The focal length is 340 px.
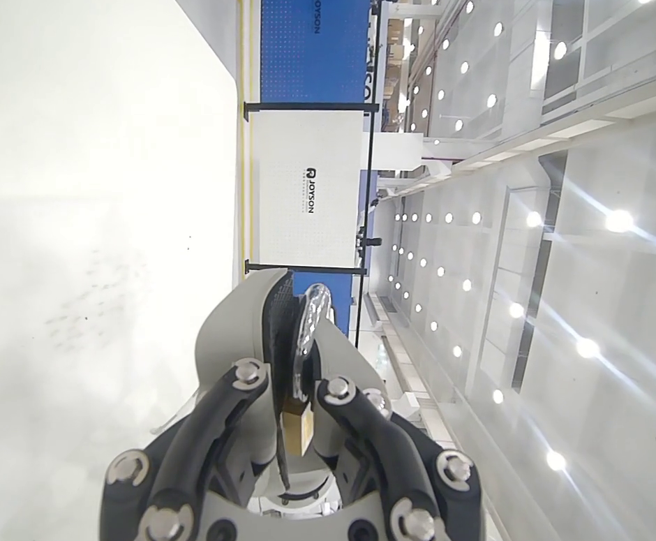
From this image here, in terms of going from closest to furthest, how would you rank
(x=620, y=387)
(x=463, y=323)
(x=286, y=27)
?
(x=286, y=27) → (x=620, y=387) → (x=463, y=323)

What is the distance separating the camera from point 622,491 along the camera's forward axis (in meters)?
3.404

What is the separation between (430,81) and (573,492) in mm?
6839

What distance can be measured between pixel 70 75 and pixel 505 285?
19.200ft

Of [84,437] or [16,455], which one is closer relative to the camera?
[16,455]

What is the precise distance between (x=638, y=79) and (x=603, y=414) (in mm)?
3480

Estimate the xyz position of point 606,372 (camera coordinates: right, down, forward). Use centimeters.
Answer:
(316.2, 114.4, 376.6)

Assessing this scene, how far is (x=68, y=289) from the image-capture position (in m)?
0.237

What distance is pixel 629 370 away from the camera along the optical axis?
3550 millimetres

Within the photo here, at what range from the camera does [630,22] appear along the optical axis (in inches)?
130.12

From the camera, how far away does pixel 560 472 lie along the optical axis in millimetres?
4102

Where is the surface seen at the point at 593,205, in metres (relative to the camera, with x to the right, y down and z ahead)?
(3.117, -0.760, 4.109)

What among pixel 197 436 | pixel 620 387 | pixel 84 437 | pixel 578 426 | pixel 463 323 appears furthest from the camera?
pixel 463 323

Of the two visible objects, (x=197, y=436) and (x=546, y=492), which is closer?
(x=197, y=436)

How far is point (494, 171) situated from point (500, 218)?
2.552 ft

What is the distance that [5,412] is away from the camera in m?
0.182

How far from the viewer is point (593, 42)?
3.706 m

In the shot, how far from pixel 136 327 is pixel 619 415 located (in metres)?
4.948

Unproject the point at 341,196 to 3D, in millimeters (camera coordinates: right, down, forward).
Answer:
(118, -654, 3076)

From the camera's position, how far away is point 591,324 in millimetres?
4010

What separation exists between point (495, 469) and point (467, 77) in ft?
20.370

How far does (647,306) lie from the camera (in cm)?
345.4

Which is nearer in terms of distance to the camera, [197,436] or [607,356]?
[197,436]
